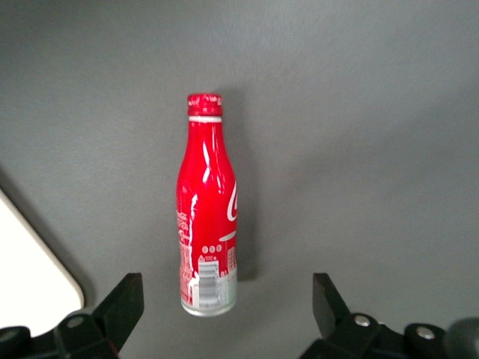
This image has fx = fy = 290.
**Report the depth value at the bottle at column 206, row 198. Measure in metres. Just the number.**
0.221

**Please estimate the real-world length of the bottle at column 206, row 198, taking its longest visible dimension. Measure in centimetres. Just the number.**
18.2

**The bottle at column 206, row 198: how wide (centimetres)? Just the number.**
4.8

